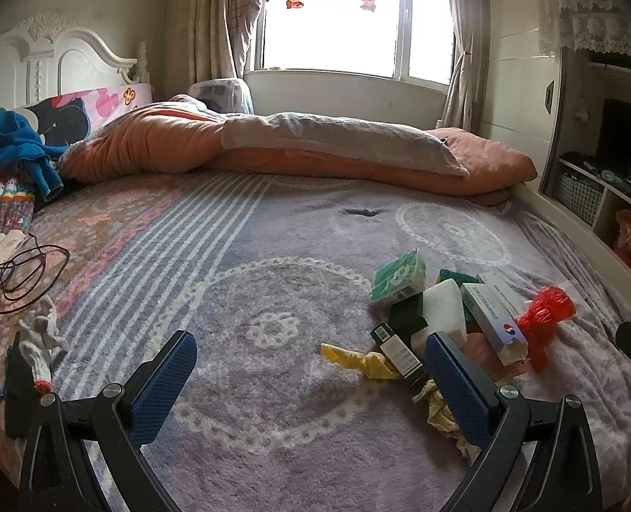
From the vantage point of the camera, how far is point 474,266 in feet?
1.384

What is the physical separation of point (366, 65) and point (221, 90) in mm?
1108

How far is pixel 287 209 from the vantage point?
55.7cm

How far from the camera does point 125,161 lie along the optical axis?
727mm

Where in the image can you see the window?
[350, 28]

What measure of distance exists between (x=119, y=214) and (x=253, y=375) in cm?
52.7

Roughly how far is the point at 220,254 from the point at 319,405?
0.912ft

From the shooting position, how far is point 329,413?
201 millimetres

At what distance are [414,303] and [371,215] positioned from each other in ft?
0.988

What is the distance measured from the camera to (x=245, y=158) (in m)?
0.724

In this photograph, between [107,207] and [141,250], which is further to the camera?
[107,207]

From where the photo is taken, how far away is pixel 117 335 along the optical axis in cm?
24.1

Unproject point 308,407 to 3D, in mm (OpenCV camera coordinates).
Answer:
(-6, 130, 205)

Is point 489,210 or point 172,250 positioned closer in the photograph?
point 172,250

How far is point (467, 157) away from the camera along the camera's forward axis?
78.4 cm

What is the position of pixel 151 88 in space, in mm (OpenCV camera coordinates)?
(-1124, -1167, 1339)

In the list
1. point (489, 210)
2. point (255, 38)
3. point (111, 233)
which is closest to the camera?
point (111, 233)

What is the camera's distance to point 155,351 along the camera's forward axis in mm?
234
